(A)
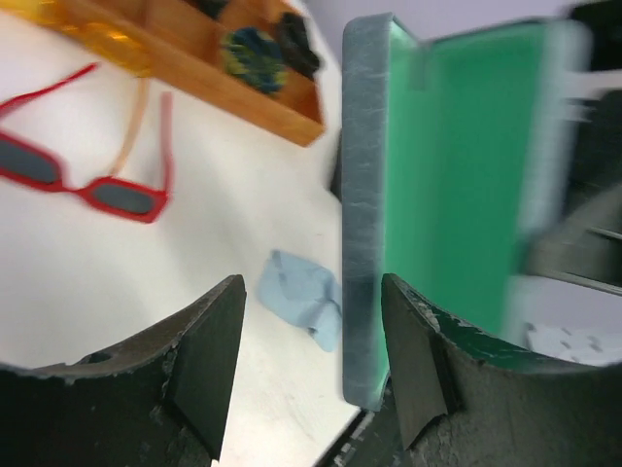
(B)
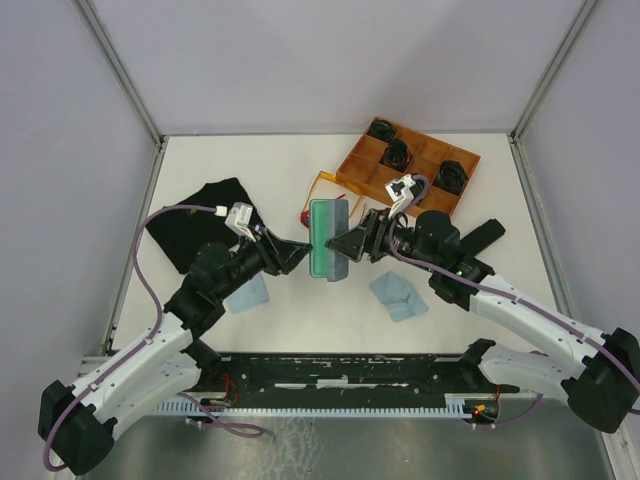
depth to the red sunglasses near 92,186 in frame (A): 12.0 inches.
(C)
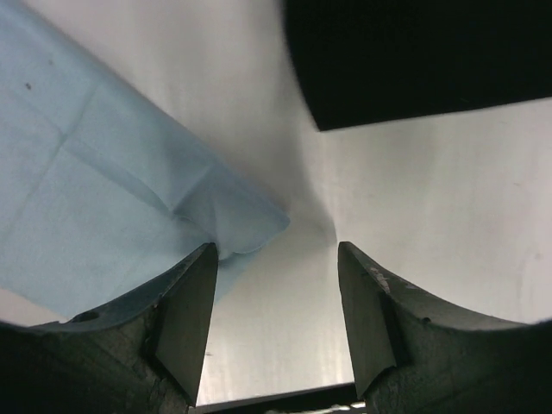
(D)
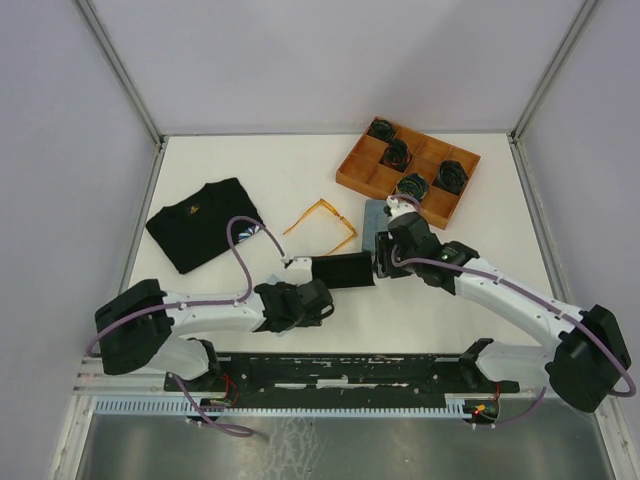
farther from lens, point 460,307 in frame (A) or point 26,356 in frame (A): Point 26,356 in frame (A).
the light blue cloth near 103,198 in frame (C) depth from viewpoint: 5.4 inches.
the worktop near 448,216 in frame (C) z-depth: 6.3 inches.
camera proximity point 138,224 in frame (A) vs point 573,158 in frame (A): Point 573,158 in frame (A).
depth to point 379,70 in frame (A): 4.6 inches.
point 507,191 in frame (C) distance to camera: 6.3 inches.
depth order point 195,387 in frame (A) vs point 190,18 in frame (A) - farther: Point 190,18 in frame (A).
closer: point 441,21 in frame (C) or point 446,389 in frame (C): Point 446,389 in frame (C).
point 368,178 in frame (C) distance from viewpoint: 5.9 inches.
